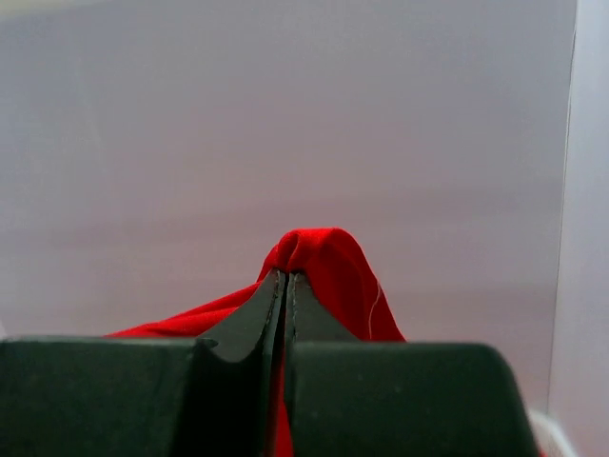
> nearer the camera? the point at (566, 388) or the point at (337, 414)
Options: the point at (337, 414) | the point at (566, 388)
the point at (337, 414)
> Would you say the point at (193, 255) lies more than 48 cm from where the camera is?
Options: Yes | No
Yes
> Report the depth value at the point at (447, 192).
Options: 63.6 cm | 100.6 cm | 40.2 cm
63.6 cm
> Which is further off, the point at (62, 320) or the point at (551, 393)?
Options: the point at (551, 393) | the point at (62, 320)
the point at (62, 320)
